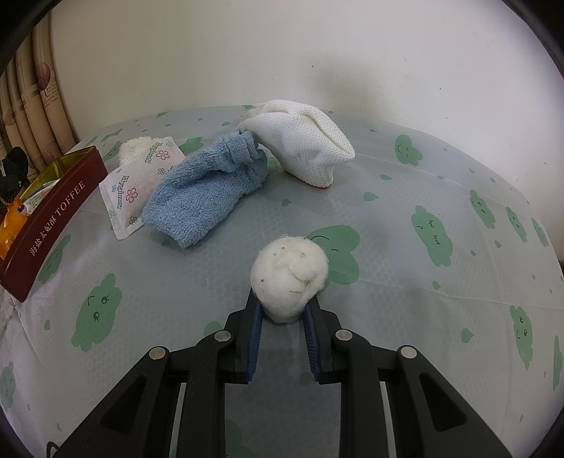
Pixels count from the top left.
(1) Determine which object is narrower in real life: the white fluffy cloth at [290, 269] or the blue towel at [200, 191]. Return JSON.
Solution: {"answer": "white fluffy cloth"}
(2) The white fluffy cloth at [290, 269] doesn't move. Which way, right or left, does the white cotton ball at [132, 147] need to travel in the image to reach it? Return JSON.
Solution: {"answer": "right"}
(3) Along the camera's axes, how far is it from the white fluffy cloth at [290, 269] to the blue towel at [200, 191] in each of left/right, up/down and forward/back? Measure in m. Roughly is fine. Use signs: + is right and down and forward. Return JSON.
Solution: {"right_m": -0.06, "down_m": -0.05, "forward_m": 0.05}
